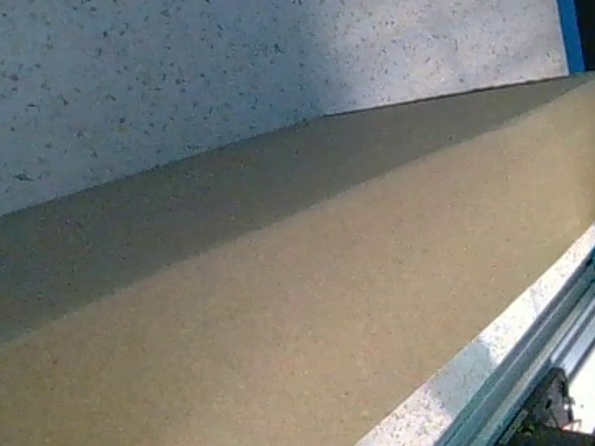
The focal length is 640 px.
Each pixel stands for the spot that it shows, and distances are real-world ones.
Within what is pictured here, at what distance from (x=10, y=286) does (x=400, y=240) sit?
3.36 inches

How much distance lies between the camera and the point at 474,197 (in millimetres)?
175

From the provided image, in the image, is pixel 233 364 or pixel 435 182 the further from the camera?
pixel 435 182

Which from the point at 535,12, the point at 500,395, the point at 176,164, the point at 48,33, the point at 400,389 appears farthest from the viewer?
the point at 535,12

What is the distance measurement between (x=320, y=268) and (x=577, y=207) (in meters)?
0.132

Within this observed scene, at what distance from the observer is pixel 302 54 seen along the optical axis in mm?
368

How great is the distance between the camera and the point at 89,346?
0.312 ft

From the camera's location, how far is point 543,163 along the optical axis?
206mm

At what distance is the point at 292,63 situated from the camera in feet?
1.189

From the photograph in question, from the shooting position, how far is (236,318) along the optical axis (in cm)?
11.4

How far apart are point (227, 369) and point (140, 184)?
145 millimetres

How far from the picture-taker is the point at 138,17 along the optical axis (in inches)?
11.46

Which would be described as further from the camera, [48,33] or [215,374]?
[48,33]

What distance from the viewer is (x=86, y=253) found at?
0.136 m

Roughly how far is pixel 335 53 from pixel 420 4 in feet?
0.346

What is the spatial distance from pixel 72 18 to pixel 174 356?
8.19 inches

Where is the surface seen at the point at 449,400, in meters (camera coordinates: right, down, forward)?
(0.113, 0.132, 0.469)

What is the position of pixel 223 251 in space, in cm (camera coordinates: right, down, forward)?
(-1.3, 0.5, 11.5)

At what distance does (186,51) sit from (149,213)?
0.162 meters

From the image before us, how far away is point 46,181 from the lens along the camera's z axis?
0.255m

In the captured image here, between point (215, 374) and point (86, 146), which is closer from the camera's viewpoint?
point (215, 374)

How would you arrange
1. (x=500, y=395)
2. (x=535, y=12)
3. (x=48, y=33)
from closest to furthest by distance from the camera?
(x=48, y=33), (x=500, y=395), (x=535, y=12)

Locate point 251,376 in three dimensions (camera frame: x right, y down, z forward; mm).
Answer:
(-8, 28, 115)
